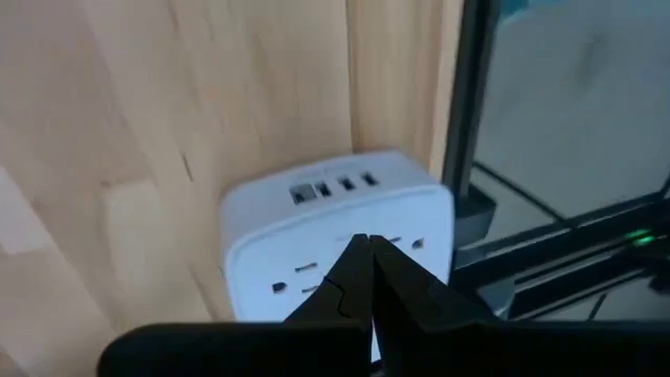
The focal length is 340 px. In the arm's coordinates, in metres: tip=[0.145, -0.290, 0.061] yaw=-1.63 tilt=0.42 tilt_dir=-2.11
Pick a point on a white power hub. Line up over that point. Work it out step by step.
White power hub: at (335, 236)
Going straight down, the gripper lands at: (296, 148)
Gap right in the image: about 0.006 m
Gap up in the image: about -0.029 m
Image right, in the arm's axes = (cos(yaw), sin(yaw)) = (cos(-1.63), sin(-1.63)) = (-0.059, -0.998)
Image up, in the arm's axes = (-sin(yaw), cos(yaw)) = (0.998, -0.059)
Move = gap right * image right + gap up * image up = 0.006 * (-0.059, -0.998) + (-0.029) * (0.998, -0.059) = (-0.029, -0.004) m
Target = tip + move = (0.145, -0.290) + (-0.029, -0.004) = (0.116, -0.294) m
Distance to move = sqrt((-0.029)^2 + (-0.004)^2) = 0.029 m
Already lined up (within 0.02 m)? 0.029 >= 0.02, so no
